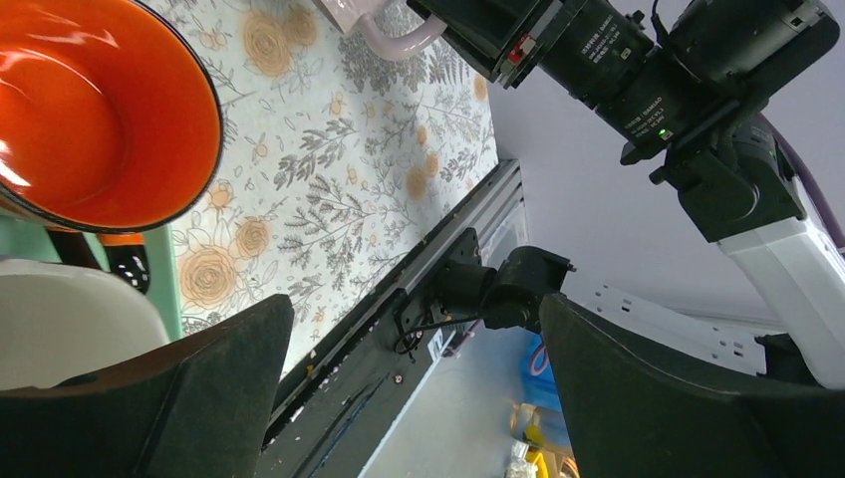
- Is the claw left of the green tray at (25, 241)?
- No.
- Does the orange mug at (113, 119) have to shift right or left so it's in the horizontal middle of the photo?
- Right.
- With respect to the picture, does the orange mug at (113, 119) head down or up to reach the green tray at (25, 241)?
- Down.
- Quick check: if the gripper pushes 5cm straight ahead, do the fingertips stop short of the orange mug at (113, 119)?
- Yes.
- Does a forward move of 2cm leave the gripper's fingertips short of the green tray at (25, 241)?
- Yes.
